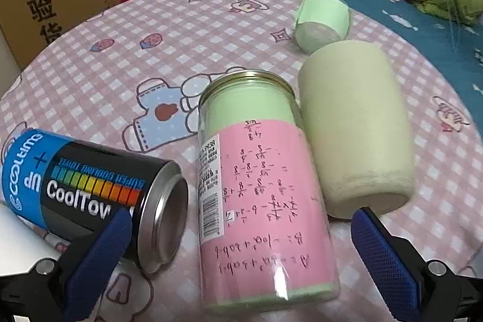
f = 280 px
How far is the tall jar seen at (264, 242) from where the picture was taken? Answer: 10.6 cm
Give me the width of the tall jar seen at (264, 242), please. Answer: 6.1 cm
